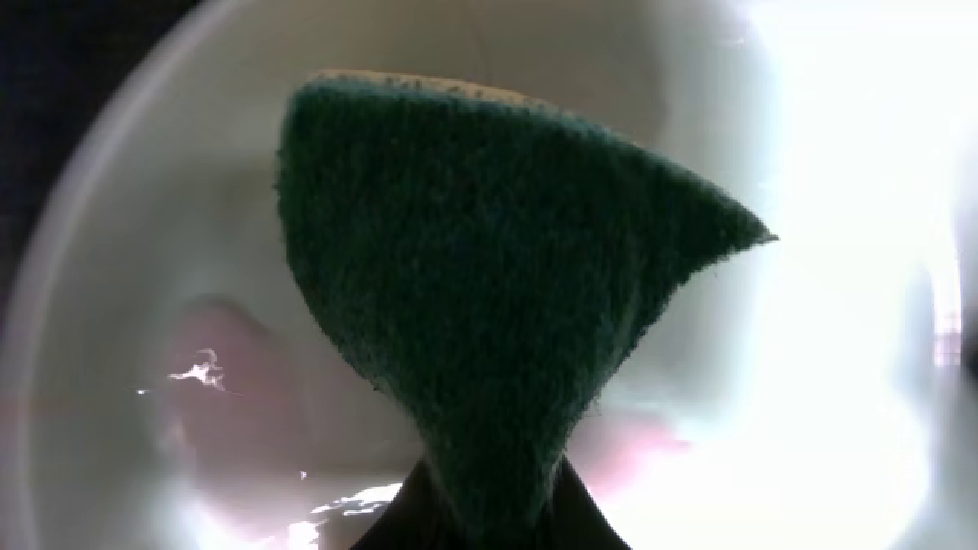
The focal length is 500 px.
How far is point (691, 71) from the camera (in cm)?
9.3
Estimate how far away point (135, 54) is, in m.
0.076
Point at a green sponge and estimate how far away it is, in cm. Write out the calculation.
Location: (500, 237)
Edge pixels: (289, 112), (609, 376)
Apparent size = sqrt((609 - 289)**2 + (376 - 112)**2) = 415 px
Real size ~ 5.8 cm
Depth = focal length * real size / apparent size = 500 * 5.8 / 415 = 7.0 cm
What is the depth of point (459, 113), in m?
0.063
